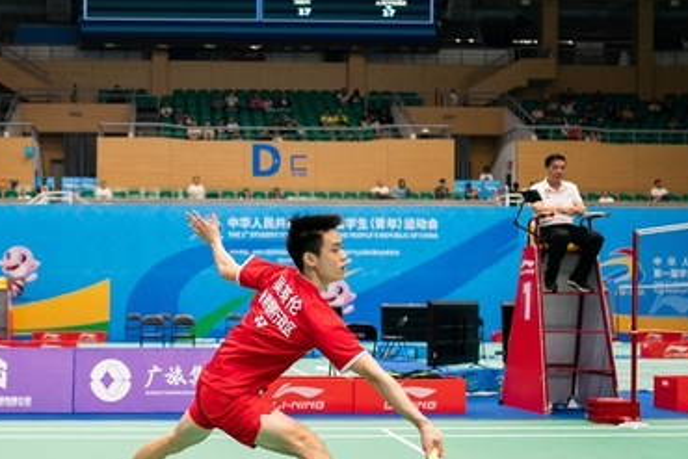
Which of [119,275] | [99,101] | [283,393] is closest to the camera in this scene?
[283,393]

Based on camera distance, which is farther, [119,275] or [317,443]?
[119,275]

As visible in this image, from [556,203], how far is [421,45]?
26.4 meters

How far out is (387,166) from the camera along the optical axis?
110 feet

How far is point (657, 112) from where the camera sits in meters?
38.6

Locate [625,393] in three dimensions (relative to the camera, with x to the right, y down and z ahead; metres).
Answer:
(4.47, 2.60, 15.51)

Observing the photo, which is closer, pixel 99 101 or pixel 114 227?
pixel 114 227

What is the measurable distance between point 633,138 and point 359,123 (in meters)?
10.0

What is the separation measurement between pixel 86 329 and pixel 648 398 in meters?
18.2

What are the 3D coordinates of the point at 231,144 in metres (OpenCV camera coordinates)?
(-3.84, -2.92, 33.31)

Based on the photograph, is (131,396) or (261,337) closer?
(261,337)

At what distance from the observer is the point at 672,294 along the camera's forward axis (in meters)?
30.6

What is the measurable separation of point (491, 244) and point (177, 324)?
34.8 ft

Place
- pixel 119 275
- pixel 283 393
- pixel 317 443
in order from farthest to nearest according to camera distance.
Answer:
pixel 119 275, pixel 283 393, pixel 317 443

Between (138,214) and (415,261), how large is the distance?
8.39 metres

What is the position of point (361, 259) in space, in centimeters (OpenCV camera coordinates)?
(53, 90, 2936)

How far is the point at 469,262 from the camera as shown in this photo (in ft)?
96.4

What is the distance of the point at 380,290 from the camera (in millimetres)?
29290

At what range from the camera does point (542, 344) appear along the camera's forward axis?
1318cm

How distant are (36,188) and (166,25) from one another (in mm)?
8295

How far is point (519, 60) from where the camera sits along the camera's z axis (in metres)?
40.8

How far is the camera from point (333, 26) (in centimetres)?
3654

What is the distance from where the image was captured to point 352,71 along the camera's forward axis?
41099 mm
